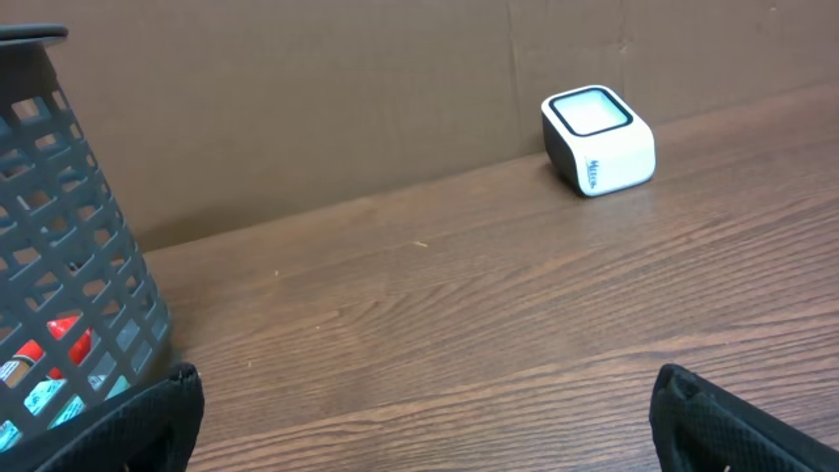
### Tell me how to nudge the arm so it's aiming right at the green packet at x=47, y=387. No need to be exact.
Approximately 222mm left and 118mm down.

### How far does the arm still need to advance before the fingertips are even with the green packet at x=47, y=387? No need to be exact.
Around 114mm forward.

